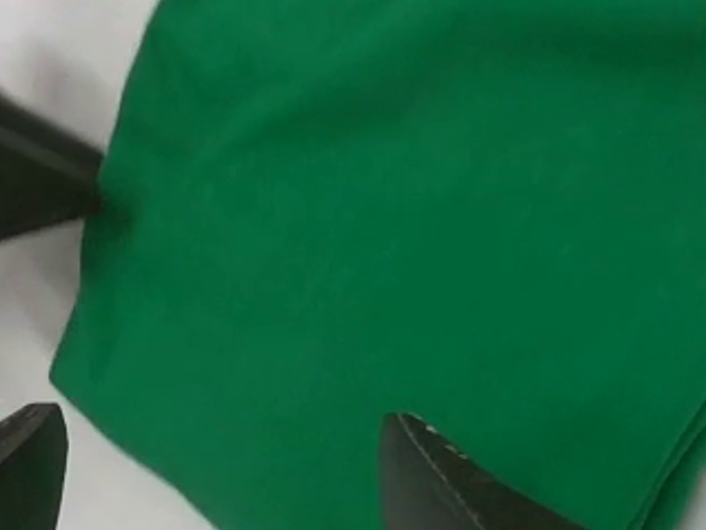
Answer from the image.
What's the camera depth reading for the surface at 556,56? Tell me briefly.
Roughly 23.8 centimeters from the viewpoint.
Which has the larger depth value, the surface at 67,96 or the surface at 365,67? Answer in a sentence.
The surface at 67,96, it's more distant.
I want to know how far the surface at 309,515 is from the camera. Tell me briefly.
About 27.5 centimeters.
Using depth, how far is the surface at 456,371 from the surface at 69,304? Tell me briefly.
Somewhere around 21.0 centimeters.
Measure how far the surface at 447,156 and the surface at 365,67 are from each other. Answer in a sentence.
It comes to 4.0 centimeters.
